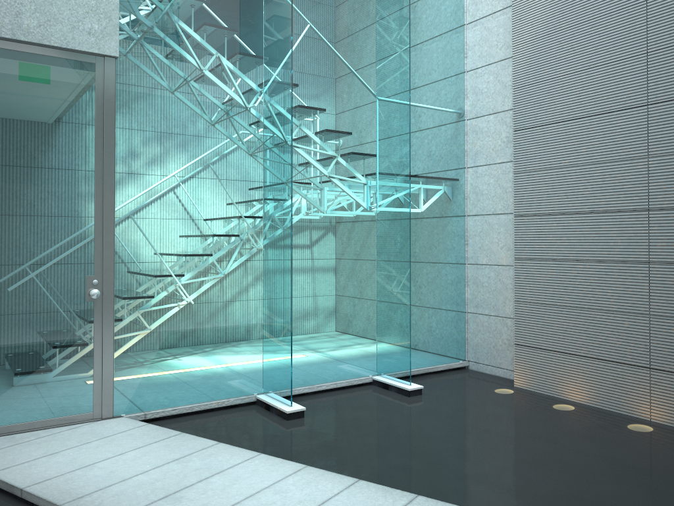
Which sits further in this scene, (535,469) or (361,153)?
(361,153)

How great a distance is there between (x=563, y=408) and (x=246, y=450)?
207cm

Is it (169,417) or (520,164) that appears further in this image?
(520,164)

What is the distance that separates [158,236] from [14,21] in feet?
4.42

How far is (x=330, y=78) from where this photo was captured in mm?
4157

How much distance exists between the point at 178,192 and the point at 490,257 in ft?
8.24

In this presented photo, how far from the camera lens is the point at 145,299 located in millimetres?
3412

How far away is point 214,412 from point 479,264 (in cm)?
241

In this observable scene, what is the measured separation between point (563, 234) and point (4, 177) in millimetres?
3380

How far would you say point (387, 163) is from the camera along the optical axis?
4.26m

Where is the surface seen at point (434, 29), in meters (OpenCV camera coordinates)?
(0.79, -1.64, 4.73)

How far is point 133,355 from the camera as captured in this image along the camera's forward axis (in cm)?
337

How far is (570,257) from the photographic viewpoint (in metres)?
3.87

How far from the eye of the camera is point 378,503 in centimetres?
222

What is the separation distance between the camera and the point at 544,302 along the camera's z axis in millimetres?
4035

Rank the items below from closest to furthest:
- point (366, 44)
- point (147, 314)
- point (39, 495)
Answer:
point (39, 495), point (147, 314), point (366, 44)

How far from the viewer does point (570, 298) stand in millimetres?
3873

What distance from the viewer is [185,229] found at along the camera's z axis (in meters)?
3.55

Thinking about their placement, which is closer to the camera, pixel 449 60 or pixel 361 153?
pixel 361 153

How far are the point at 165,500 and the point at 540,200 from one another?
120 inches

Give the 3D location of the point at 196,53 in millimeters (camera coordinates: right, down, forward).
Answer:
(-869, -1106, 3606)

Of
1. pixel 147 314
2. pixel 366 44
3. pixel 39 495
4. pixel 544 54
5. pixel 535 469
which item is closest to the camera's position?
pixel 39 495

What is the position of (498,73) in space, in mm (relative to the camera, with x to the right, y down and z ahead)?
(1281, -1261, 4624)
